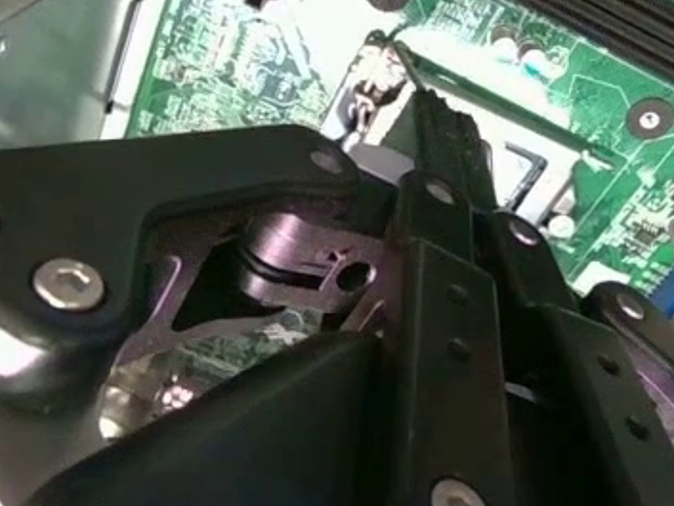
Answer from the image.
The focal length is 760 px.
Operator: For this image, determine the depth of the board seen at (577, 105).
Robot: 0.190 m.
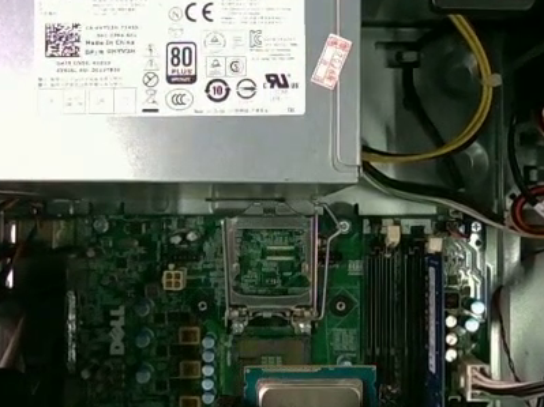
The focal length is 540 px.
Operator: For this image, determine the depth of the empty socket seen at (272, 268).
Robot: 0.293 m.
